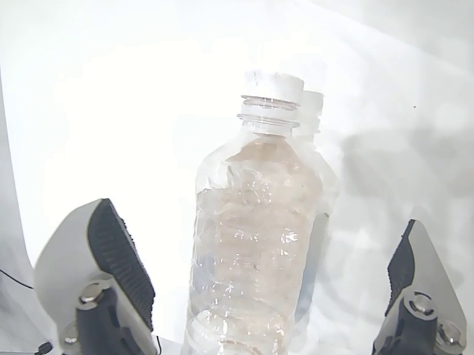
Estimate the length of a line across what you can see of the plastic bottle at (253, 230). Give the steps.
Physical span ~ 6.1 cm
Edges: (196, 218), (308, 242)
Span in the image = sqrt((308 - 196)**2 + (242 - 218)**2) = 115 px
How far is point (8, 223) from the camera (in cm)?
123.7
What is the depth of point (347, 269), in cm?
18.3
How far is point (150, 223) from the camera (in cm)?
22.5
